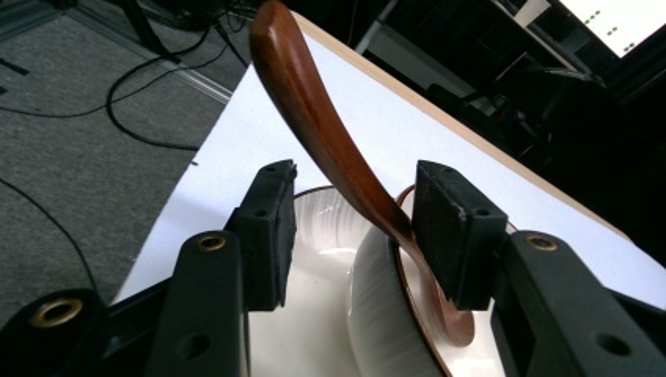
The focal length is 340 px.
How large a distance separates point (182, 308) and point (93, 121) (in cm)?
105.5

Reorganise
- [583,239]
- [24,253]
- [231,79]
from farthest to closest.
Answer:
[231,79] → [24,253] → [583,239]

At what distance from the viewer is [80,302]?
6.1 centimetres

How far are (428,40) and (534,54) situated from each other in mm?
622

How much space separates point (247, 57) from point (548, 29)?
4.378 ft

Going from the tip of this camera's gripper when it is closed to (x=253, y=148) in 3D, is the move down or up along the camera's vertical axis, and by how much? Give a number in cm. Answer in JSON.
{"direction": "up", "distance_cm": 2.7}

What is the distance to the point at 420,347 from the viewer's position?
0.095 m

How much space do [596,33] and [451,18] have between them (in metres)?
0.575

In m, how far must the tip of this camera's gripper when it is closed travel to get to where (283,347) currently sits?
0.076

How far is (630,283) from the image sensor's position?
0.454 metres

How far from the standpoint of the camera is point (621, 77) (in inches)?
53.61

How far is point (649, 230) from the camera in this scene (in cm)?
115.4

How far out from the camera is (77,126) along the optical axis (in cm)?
86.3

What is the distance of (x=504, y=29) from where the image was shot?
1.120 metres

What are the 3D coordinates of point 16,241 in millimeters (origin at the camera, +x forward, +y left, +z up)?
(655, 612, -101)

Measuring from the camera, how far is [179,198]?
16.2 centimetres

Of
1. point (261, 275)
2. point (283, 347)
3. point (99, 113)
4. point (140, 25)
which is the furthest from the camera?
point (140, 25)

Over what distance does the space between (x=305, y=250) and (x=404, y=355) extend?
8.7cm

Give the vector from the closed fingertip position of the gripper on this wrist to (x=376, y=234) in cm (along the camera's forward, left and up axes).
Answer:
(0.5, -0.5, -1.4)

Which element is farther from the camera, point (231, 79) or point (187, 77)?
point (231, 79)

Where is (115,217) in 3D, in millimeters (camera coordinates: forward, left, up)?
(785, 504, -67)

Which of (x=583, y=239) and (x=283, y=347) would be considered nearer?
(x=283, y=347)

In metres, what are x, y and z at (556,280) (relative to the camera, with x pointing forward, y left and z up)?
(0.060, -0.040, -0.016)

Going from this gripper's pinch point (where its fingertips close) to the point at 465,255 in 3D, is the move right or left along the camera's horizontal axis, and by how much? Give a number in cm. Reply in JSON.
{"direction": "right", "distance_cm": 2.1}

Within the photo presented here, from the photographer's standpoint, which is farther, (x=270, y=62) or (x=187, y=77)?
(x=187, y=77)

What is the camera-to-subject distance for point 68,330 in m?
0.056
